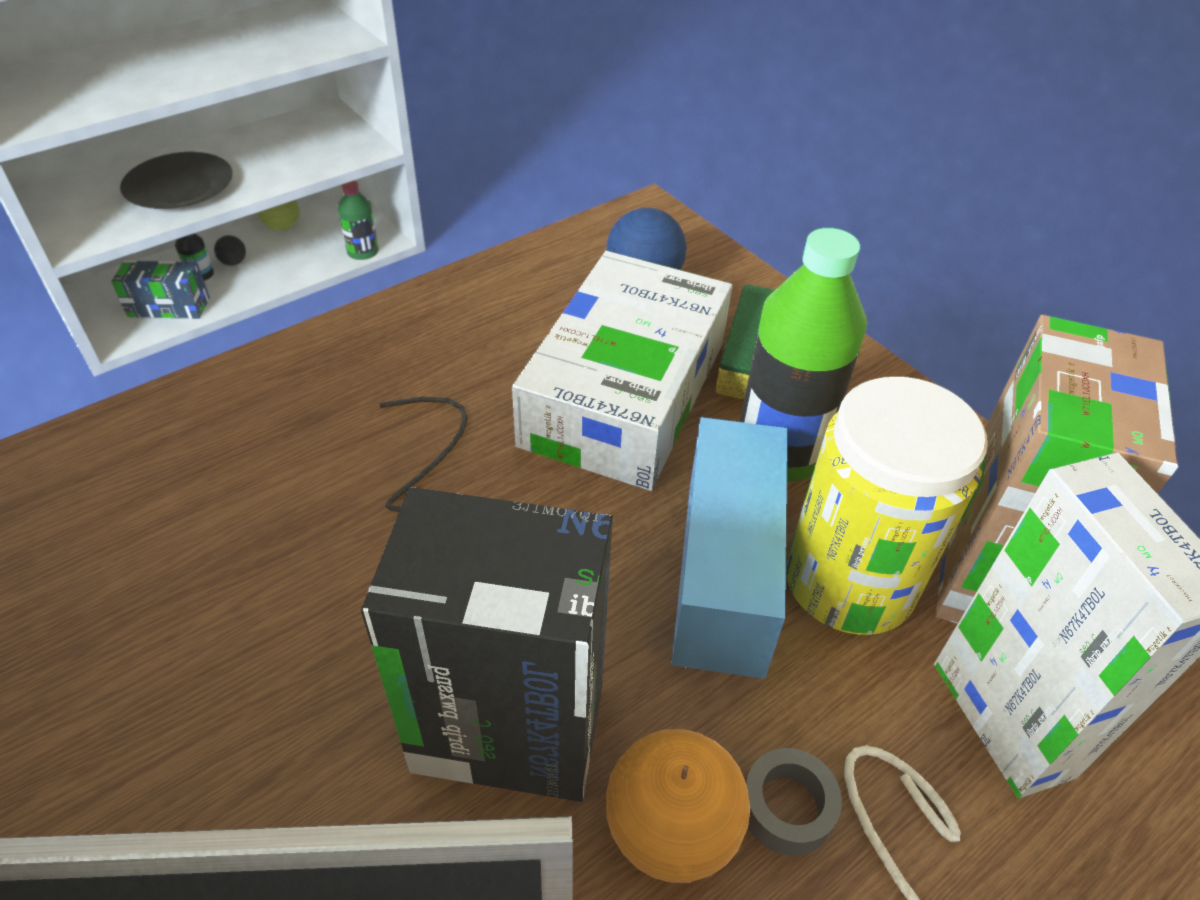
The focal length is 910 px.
depth at the bottle located at column 807, row 349: 546 mm
depth at the box located at column 621, row 369: 618 mm
depth at the spot at column 554, row 383: 607 mm
depth at the spot at column 798, row 681: 531 mm
depth at the spot at column 46, row 644: 533 mm
depth at the spot at column 466, row 400: 679 mm
the spot at column 1160, row 438 distance from lens: 439 mm
direct distance the bottle located at column 807, row 349–the box located at column 621, row 369: 131 mm
